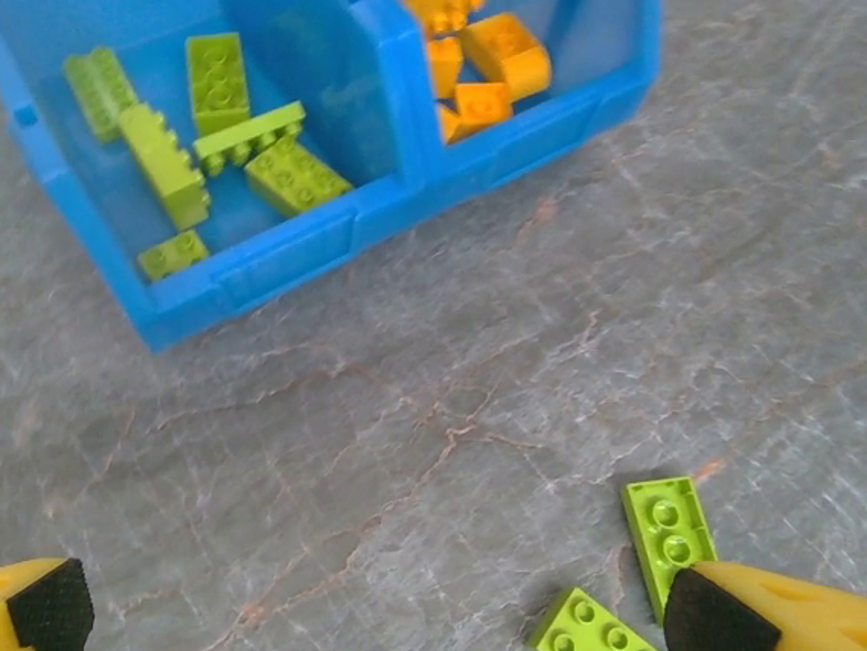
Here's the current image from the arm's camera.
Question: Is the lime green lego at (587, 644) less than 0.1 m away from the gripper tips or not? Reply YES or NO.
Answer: NO

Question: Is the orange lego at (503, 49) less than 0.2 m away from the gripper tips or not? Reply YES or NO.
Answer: NO

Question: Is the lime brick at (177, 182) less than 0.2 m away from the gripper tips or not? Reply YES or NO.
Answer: NO

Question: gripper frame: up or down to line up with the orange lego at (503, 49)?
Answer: up

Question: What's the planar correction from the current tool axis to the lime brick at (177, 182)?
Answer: left: 0.105 m, up: 0.024 m

